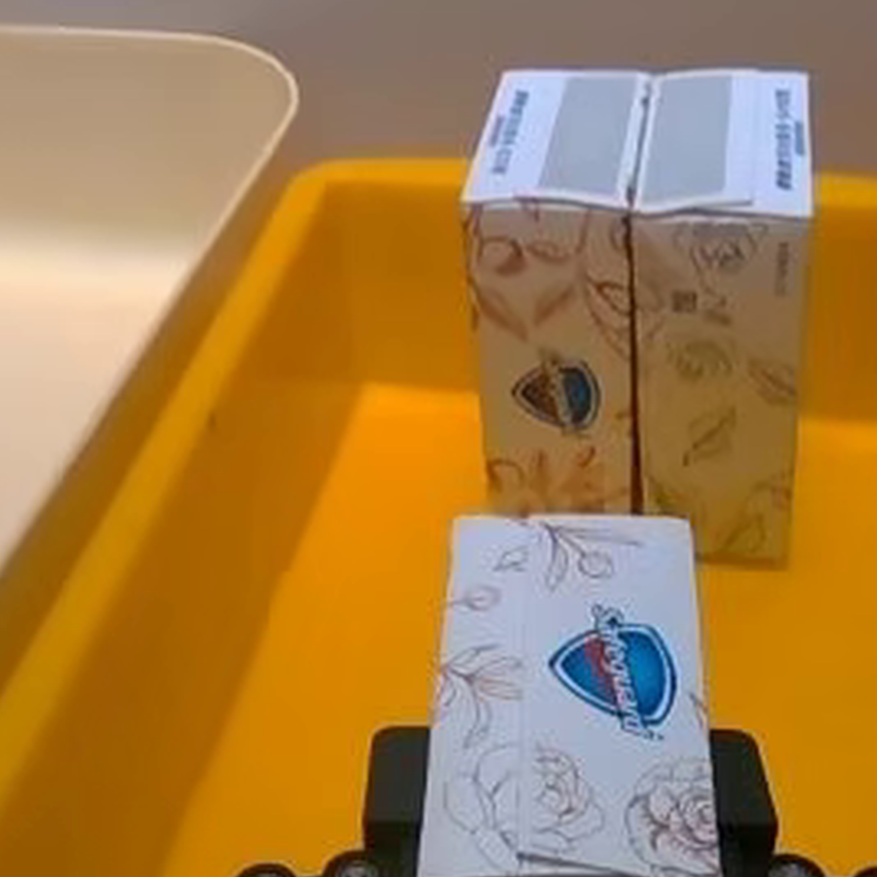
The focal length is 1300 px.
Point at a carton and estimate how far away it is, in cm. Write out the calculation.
Pixel: (569, 845)
Edge pixels: (428, 783), (711, 773)
Apparent span = sqrt((711 - 428)^2 + (783 - 773)^2) = 283 px
True span ≈ 3.4 cm
Distance from the camera = focal length * true span / apparent span = 1300 * 3.4 / 283 = 15.6 cm
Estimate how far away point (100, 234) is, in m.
0.43
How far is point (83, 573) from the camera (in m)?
0.24
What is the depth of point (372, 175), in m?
0.34
